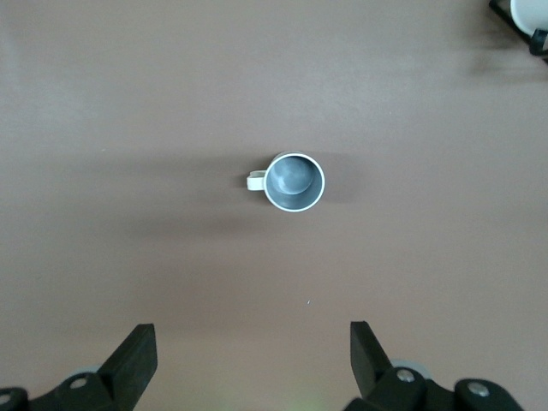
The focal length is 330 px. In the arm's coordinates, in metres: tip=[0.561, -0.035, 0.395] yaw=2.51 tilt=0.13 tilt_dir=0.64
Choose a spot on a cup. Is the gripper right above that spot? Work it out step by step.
Cup: pixel (292, 181)
Where the gripper would land: (275, 190)
Gap right in the image ≈ 0.028 m
Gap up in the image ≈ 0.008 m
Image right, in the arm's axes = (cos(yaw), sin(yaw)) = (cos(2.51), sin(2.51)) = (-0.807, 0.590)
Image up, in the arm's axes = (-sin(yaw), cos(yaw)) = (-0.590, -0.807)
Move = gap right × image right + gap up × image up = 0.028 × (-0.807, 0.590) + 0.008 × (-0.590, -0.807) = (-0.027, 0.010) m
Target = tip + move = (0.561, -0.035) + (-0.027, 0.010) = (0.534, -0.025) m
Length of the move = √((-0.027)² + 0.010²) = 0.029 m
Lined up (within 0.02 m)? 0.029 ≥ 0.02, so no
